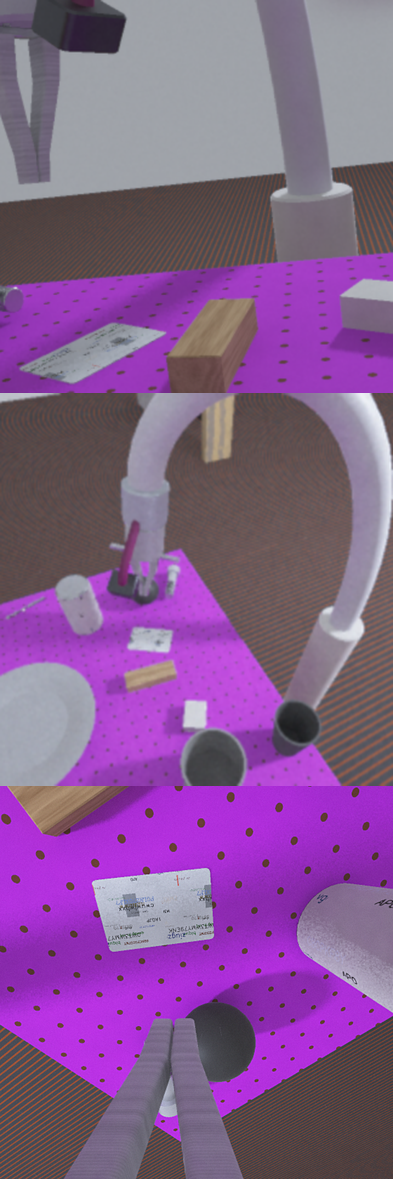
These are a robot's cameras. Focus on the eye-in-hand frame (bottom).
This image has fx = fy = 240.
Hey, is the hand aimed at the ball at x=223, y=1040 to within about 3 cm?
a: No
b: Yes
a

Which way is the can at x=352, y=937 from the gripper, left or right?
a: right
b: left
a

sideways and vertical correction to aim the gripper at the card at x=156, y=909?
a: right: 2 cm and up: 2 cm
b: left: 2 cm and up: 2 cm
c: right: 2 cm and down: 2 cm
d: left: 2 cm and down: 2 cm
b

